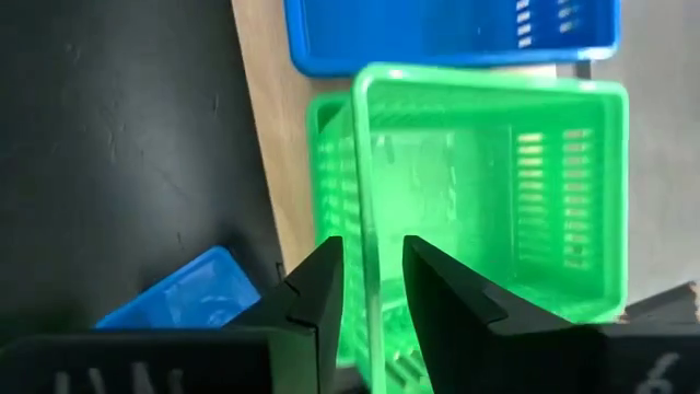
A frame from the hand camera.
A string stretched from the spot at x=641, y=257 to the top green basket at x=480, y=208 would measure 399 mm.
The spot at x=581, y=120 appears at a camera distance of 179 mm.
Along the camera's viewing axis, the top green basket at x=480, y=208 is 214 mm out.
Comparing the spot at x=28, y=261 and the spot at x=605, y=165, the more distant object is the spot at x=28, y=261.
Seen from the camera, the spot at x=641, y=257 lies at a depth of 461 mm.
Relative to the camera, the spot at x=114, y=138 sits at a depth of 295 mm.
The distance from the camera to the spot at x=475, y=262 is 210 mm.
